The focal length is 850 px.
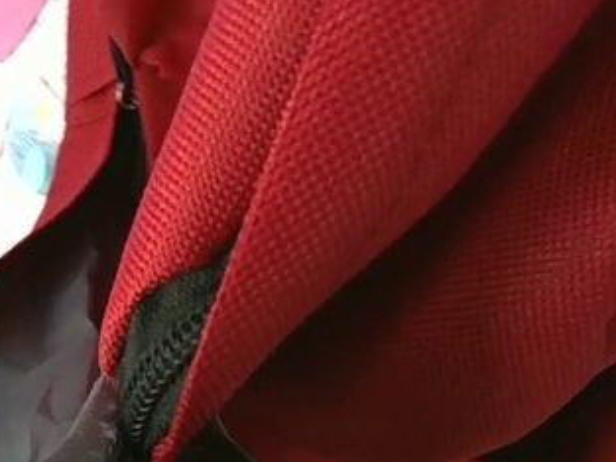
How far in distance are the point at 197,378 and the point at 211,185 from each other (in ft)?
0.08

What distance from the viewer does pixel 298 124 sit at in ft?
0.33

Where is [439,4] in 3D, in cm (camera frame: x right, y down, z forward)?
(1.4, -2.5, 9.8)

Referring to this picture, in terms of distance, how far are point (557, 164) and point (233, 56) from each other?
61 millimetres

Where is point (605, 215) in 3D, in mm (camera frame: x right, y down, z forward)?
(45, -2, 141)

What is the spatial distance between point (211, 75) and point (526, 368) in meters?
0.08

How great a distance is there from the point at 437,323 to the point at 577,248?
0.03 m

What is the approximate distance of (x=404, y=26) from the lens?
98 millimetres

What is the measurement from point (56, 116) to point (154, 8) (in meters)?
0.27

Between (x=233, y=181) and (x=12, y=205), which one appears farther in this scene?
(x=12, y=205)

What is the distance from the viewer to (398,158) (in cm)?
10.5

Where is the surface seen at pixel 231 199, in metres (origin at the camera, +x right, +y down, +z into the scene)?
(-0.010, -0.004, 0.109)

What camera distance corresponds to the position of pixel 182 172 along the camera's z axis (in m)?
0.11

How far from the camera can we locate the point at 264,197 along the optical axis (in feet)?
0.34

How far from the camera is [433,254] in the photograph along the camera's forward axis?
0.483ft

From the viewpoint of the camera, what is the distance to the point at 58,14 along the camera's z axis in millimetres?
572

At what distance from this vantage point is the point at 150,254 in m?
0.11

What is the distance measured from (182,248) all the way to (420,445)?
7.4cm

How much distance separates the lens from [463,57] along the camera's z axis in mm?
104

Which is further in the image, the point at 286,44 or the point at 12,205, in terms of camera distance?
the point at 12,205
